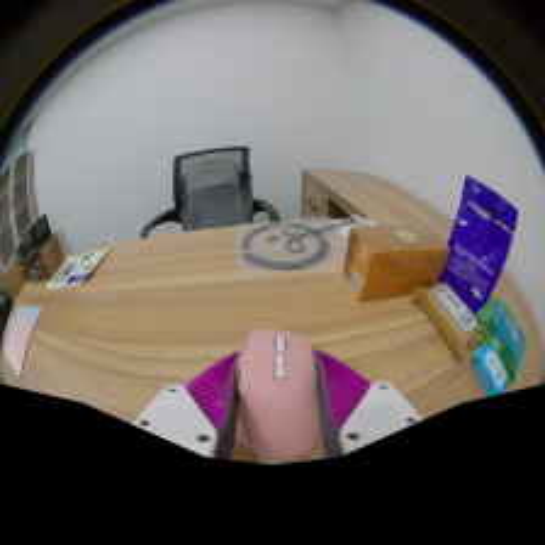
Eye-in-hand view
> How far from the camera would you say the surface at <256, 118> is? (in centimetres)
The depth of the surface at <256, 118> is 116.8 centimetres.
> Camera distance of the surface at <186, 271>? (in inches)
The depth of the surface at <186, 271> is 12.7 inches.
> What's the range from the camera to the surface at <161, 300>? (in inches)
The camera is separated from the surface at <161, 300> by 10.6 inches.
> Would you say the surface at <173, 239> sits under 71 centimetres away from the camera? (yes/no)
yes
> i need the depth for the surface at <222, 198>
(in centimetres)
The estimated depth of the surface at <222, 198> from the camera is 92.1 centimetres.
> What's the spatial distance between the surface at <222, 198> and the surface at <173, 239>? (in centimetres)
The 3D distance between the surface at <222, 198> and the surface at <173, 239> comes to 57.4 centimetres.
